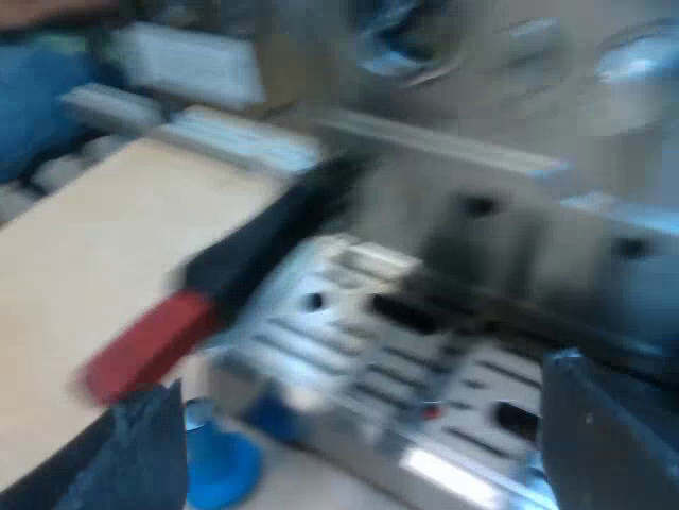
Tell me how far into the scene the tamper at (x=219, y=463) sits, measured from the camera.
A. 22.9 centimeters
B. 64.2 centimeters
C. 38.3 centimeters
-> C. 38.3 centimeters
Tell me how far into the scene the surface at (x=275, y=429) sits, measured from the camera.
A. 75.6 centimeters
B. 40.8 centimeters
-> B. 40.8 centimeters
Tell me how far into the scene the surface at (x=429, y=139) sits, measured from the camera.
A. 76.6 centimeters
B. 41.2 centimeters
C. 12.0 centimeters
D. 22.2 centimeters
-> D. 22.2 centimeters
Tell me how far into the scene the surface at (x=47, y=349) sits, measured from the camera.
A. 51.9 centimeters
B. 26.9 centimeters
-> A. 51.9 centimeters
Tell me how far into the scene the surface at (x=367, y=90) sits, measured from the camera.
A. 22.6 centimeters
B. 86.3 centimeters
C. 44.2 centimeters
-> A. 22.6 centimeters
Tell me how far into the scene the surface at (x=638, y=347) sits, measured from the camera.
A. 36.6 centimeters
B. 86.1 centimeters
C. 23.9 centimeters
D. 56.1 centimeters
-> A. 36.6 centimeters
